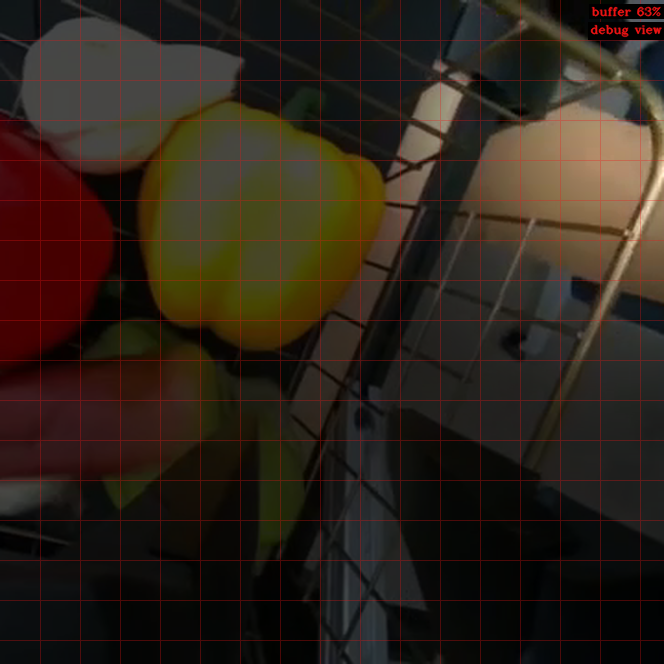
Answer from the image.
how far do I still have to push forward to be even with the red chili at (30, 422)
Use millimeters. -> about 66 mm
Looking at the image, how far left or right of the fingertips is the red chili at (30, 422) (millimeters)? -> left by 82 mm
